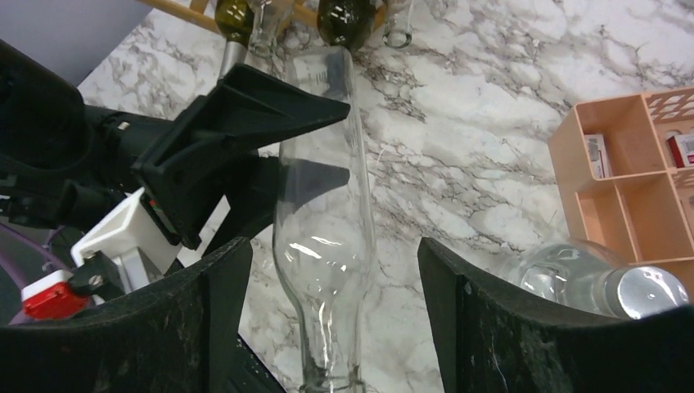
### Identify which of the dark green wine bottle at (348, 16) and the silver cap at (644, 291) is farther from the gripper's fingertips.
dark green wine bottle

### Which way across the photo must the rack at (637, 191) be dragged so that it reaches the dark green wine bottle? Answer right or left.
left

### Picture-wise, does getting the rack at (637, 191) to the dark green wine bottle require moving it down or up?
up

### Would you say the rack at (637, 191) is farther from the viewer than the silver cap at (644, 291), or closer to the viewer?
farther

